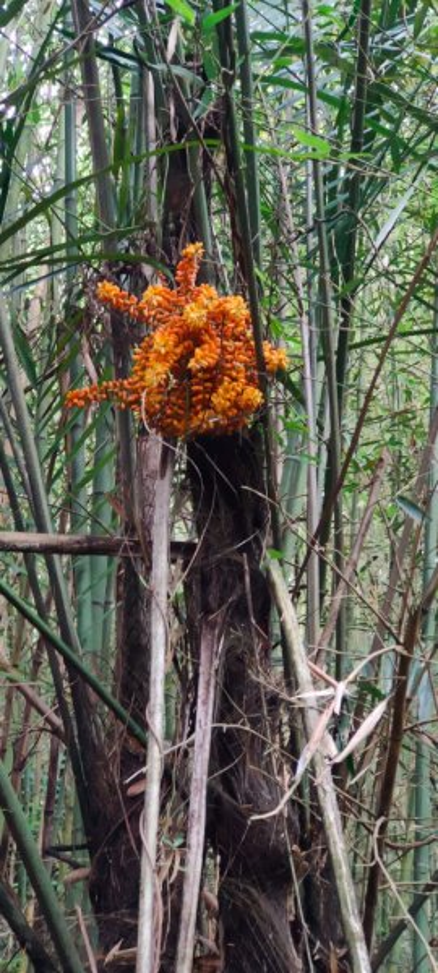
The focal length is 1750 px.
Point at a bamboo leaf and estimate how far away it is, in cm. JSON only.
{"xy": [362, 732], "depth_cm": 314.8}
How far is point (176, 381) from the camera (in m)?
3.999
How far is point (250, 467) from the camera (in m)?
4.219
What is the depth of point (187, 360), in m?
3.963
